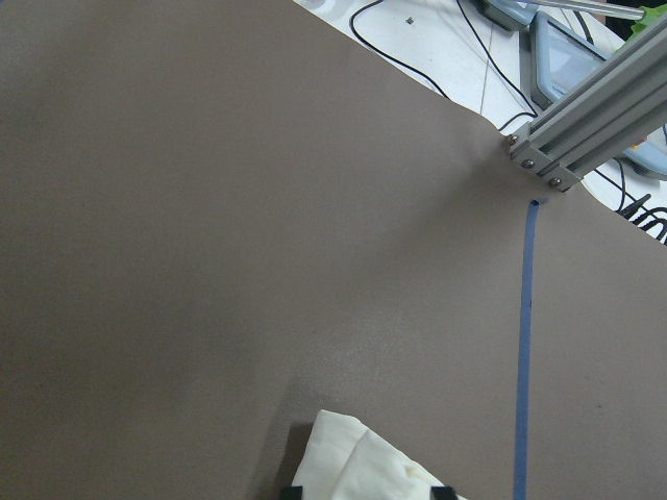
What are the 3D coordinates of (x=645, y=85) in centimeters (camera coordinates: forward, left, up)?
(34.3, -22.2, 11.9)

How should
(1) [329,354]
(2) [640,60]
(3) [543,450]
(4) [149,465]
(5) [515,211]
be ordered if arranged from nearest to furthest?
(4) [149,465], (1) [329,354], (3) [543,450], (2) [640,60], (5) [515,211]

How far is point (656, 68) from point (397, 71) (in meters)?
0.190

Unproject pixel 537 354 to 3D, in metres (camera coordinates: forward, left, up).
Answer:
(0.347, -0.145, -0.073)

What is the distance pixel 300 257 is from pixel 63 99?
0.158 metres

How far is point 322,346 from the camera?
0.895 feet

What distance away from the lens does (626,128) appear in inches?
14.86

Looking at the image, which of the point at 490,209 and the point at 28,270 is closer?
the point at 28,270

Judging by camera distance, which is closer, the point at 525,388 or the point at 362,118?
the point at 525,388

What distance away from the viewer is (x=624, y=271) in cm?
44.5

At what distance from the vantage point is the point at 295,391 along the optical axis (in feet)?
0.834

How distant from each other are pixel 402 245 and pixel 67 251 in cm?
20.3

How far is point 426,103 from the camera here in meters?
0.417

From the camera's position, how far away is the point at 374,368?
11.09 inches

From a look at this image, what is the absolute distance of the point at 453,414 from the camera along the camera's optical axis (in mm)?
293

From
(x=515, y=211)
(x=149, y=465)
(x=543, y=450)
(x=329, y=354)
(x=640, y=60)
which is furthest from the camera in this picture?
(x=515, y=211)

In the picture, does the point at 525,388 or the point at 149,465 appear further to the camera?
the point at 525,388

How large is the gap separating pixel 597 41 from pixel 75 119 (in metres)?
1.013

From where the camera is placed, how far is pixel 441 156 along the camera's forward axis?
0.395m

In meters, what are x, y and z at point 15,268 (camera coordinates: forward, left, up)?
(0.220, 0.145, -0.007)

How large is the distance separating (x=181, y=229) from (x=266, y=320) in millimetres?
68

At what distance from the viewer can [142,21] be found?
0.315 metres

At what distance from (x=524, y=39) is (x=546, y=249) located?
550 mm
